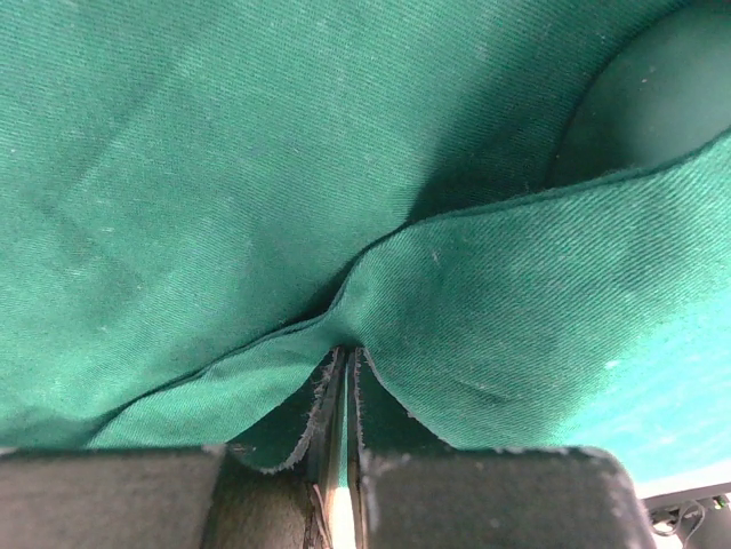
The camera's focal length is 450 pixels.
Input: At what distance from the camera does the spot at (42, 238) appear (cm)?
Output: 9.6 centimeters.
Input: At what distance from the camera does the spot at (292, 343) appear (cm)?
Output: 13.1 centimeters.
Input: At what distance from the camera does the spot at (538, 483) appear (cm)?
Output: 3.2 centimeters.
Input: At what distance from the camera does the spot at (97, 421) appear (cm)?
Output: 14.4 centimeters.
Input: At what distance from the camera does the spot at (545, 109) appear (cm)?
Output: 9.7 centimeters.
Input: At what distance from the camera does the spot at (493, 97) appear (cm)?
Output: 9.4 centimeters.
